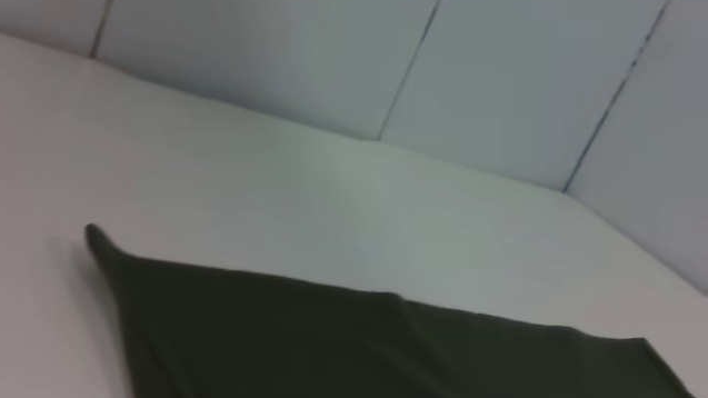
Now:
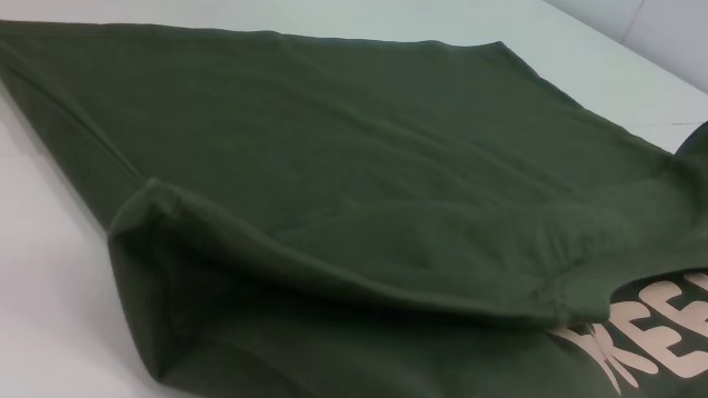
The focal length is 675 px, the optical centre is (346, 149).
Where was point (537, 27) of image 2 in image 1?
[678, 313]
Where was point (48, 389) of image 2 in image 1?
out of view
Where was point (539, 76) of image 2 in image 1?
[688, 391]
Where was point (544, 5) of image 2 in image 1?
[682, 283]
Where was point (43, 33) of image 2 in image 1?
[170, 279]
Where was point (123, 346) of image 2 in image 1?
out of view
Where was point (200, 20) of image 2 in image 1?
[324, 273]
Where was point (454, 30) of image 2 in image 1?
[587, 310]
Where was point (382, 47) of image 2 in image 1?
[510, 326]
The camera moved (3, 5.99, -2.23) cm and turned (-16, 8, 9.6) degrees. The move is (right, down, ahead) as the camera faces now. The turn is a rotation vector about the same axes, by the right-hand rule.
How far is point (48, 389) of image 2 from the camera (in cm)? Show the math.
Same point in image 1: out of view, so can't triangulate
Depth ~ 22.2 cm
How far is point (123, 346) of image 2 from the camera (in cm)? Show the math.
Same point in image 1: out of view, so can't triangulate
Depth ~ 24.6 cm
